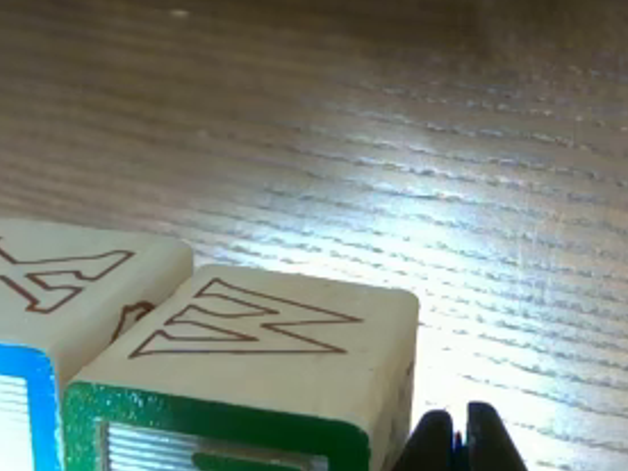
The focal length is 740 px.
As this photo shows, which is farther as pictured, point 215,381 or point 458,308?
point 458,308

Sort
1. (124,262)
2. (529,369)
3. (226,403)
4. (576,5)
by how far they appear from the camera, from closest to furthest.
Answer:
(226,403) → (124,262) → (576,5) → (529,369)

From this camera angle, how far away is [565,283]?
0.16 metres

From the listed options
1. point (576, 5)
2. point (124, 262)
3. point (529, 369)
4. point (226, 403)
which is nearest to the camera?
point (226, 403)

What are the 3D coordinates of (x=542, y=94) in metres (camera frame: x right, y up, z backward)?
(0.047, 0.029, -0.146)

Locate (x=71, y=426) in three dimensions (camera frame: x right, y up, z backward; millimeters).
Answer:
(-26, -21, -88)

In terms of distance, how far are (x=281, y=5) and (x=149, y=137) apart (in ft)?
0.14

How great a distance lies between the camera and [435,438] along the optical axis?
0.269 feet

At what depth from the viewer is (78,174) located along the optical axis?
0.18m

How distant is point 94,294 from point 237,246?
0.245 feet

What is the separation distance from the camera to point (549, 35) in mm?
143

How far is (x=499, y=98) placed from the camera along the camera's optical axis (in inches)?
5.87

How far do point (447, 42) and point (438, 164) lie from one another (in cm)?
2.6

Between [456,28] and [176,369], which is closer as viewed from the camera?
[176,369]

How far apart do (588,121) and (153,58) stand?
95 mm

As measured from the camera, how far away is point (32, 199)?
0.612 ft

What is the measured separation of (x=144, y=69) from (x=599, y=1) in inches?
3.89

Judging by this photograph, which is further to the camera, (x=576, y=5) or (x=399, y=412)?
(x=576, y=5)

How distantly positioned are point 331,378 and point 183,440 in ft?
0.06

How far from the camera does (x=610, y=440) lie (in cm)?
16.3

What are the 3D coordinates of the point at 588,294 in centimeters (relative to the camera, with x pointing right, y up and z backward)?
(6.0, -1.3, -15.5)

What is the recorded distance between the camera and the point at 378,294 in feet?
0.37

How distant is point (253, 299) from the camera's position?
109 millimetres
